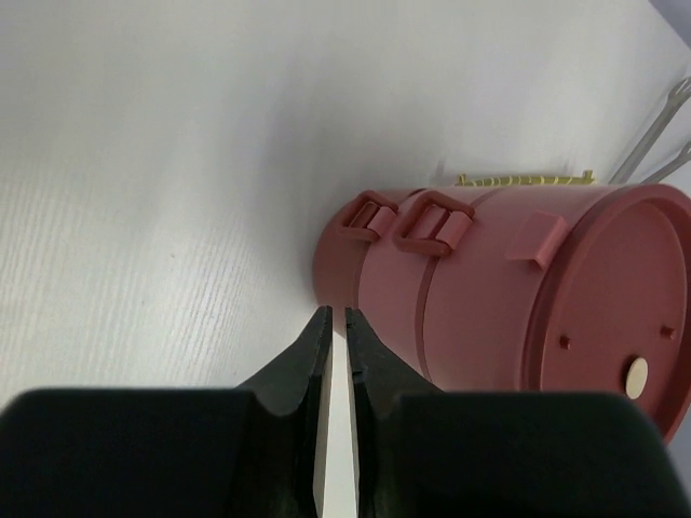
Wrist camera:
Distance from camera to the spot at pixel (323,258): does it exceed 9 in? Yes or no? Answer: Yes
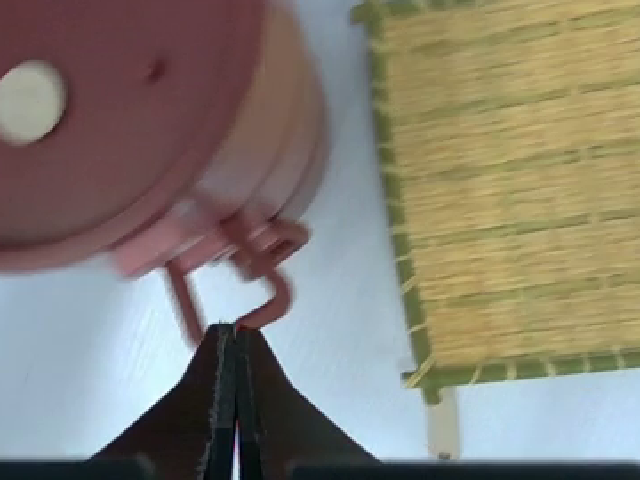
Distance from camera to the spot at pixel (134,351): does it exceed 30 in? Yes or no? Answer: No
